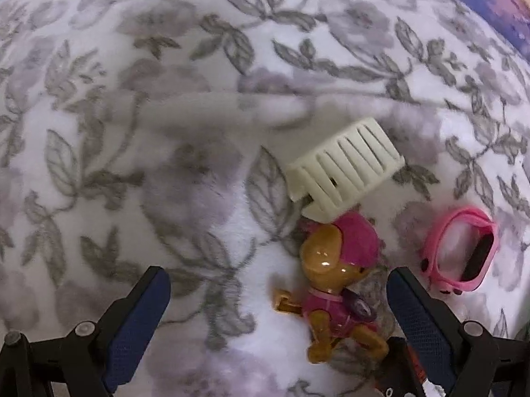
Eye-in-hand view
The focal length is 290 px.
To get the pink watch sliding toward the cream comb-like clip, which side of it do I hit, left or right, camera view? right
Which way would a fan aimed from the pink watch at the pup figurine push the air, left or right as seen by the camera? left
